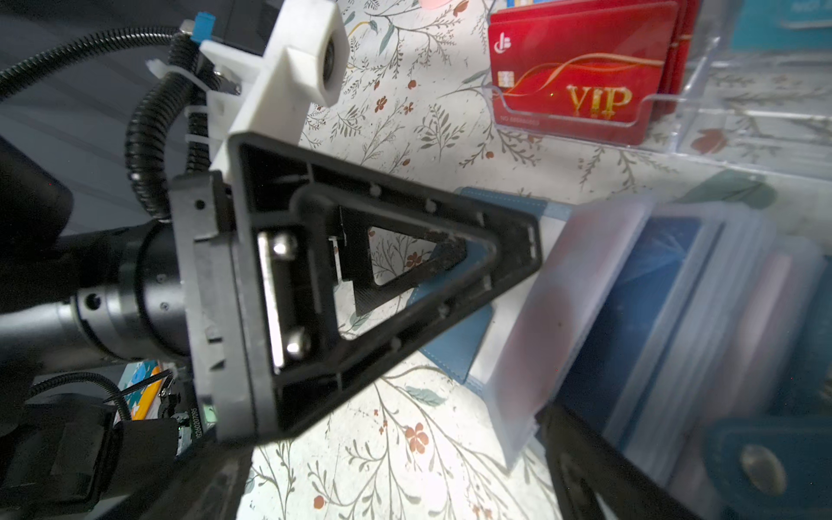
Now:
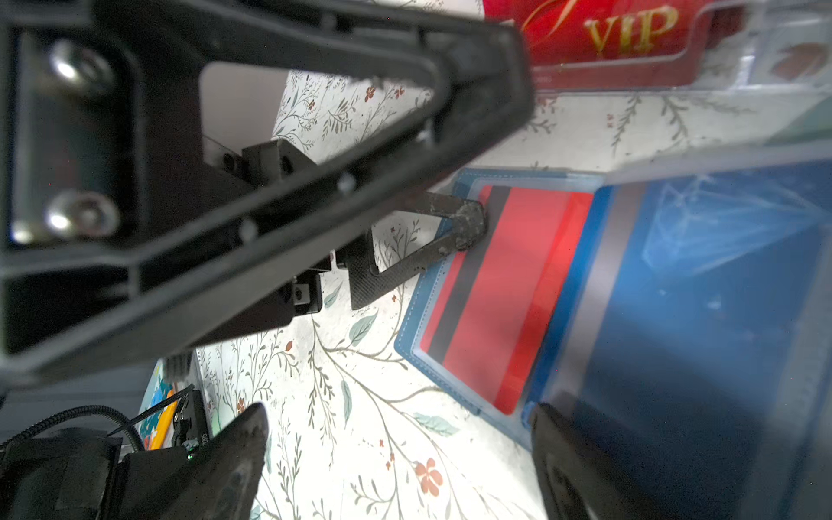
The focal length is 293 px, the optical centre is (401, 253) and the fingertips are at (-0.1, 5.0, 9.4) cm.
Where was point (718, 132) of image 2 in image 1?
[654, 183]
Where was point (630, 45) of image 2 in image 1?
[598, 109]
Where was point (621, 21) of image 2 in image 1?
[593, 91]
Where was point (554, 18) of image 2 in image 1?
[544, 79]
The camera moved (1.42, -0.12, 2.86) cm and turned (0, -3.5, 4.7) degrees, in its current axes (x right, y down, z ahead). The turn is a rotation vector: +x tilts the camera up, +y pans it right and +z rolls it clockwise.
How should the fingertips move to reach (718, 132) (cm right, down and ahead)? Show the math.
Same point in image 1: (654, 183)
Lens distortion: small
Without the rotation = (654, 183) rotated by (0, 3.5, -4.7) degrees = (680, 157)
Parallax in x = 680 - 718 = -38 px
Pixels from centre = 680 - 401 = 279 px
Depth = (focal length · move right - pixels from centre · move ahead) / parallax = (293 · 1.42 - 279 · 2.86) / (-38) = (416.06 - 797.94) / (-38) = -381.88 / (-38) = 10.0 cm
Right of the camera ≈ 10.9 cm
Down from the camera ≈ -3.9 cm
From the fingertips = (right, down, depth) - fingertips = (10.9, -3.9, 10.0) - (-0.1, 5.0, 9.4) = (11.0, -8.9, 0.6) cm
Is that point where the fingertips would close? no
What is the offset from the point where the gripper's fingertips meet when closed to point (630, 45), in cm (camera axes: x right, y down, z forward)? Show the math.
Same point in image 1: (598, 109)
Lens distortion: small
Without the rotation = (598, 109) rotated by (0, 3.5, -4.7) degrees = (612, 86)
Parallax in y = 86 - 45 = 41 px
Pixels from centre = 86 - 253 = -167 px
Depth = (focal length · move down - pixels from centre · move ahead) / parallax = (293 · (-0.12) - (-167) · 2.86) / 41 = (-35.16 - (-477.62)) / 41 = 442.46 / 41 = 10.8 cm
Right of the camera ≈ 8.5 cm
Down from the camera ≈ -7.2 cm
From the fingertips = (right, down, depth) - fingertips = (8.5, -7.2, 10.8) - (-0.1, 5.0, 9.4) = (8.6, -12.2, 1.4) cm
Is that point where the fingertips would close? no
